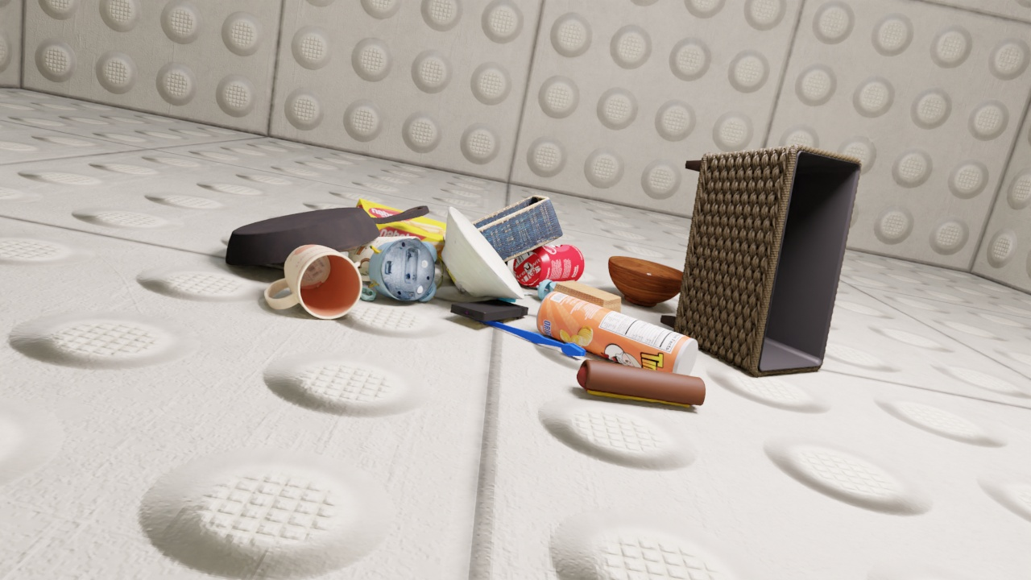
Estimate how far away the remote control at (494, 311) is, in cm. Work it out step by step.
Edge pixels: (451, 312), (528, 308)
Real span across the line of sight ≈ 11.1 cm
Span in pixels = √((528 − 451)² + (312 − 308)²) = 77 px
Focal length ≈ 740 px
Distance = focal length × real span ÷ span in pixels = 740 × 11.1 ÷ 77 = 106.7 cm
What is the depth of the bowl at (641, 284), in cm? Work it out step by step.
Edge pixels: (608, 270), (681, 285)
Real span across the line of sight ≈ 13.5 cm
Span in pixels = √((681 − 608)² + (285 − 270)²) = 75 px
Distance = focal length × real span ÷ span in pixels = 740 × 13.5 ÷ 75 = 133.2 cm
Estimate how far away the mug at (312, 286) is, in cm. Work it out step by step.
Edge pixels: (264, 290), (361, 290)
Real span across the line of sight ≈ 12.4 cm
Span in pixels = 361 − 264 = 97 px
Distance = focal length × real span ÷ span in pixels = 740 × 12.4 ÷ 97 = 94.6 cm
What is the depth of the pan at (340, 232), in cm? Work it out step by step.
Edge pixels: (226, 251), (429, 210)
Real span across the line of sight ≈ 32.3 cm
Span in pixels = √((429 − 226)² + (251 − 210)²) = 207 px
Distance = focal length × real span ÷ span in pixels = 740 × 32.3 ÷ 207 = 115.5 cm
